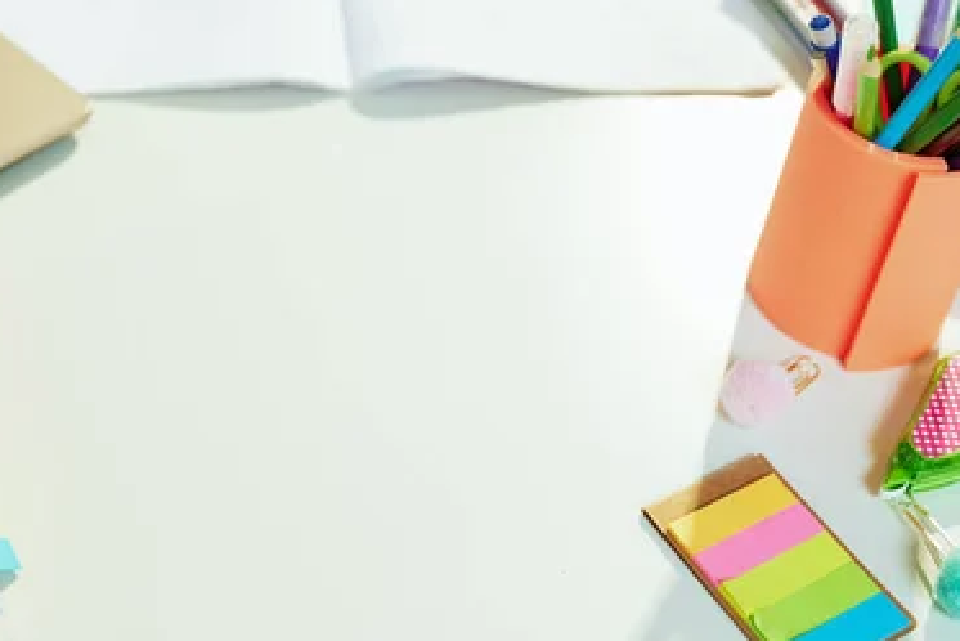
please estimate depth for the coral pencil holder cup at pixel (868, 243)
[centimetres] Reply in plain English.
The estimated depth of the coral pencil holder cup at pixel (868, 243) from the camera is 94.2 cm.
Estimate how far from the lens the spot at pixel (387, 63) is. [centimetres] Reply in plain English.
The spot at pixel (387, 63) appears at a camera distance of 112.4 cm.
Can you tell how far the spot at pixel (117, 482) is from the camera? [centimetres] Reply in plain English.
The camera is separated from the spot at pixel (117, 482) by 93.4 cm.
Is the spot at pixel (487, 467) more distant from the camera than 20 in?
Yes.
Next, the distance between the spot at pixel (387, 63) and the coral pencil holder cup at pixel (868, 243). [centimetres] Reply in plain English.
Measured point to point, the spot at pixel (387, 63) and the coral pencil holder cup at pixel (868, 243) are 27.5 cm apart.
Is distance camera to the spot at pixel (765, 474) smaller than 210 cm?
Yes.
